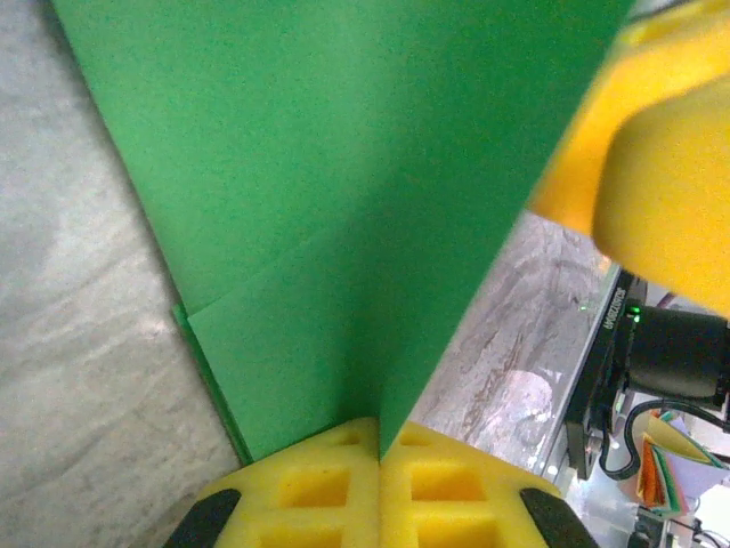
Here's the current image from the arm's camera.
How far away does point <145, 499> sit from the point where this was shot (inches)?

The depth is 2.5 in.

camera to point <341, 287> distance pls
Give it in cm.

Estimated at 8.0 cm.

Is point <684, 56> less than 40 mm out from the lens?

No.

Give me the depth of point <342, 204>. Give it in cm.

7.7 cm from the camera.

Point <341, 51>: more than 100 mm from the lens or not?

No.

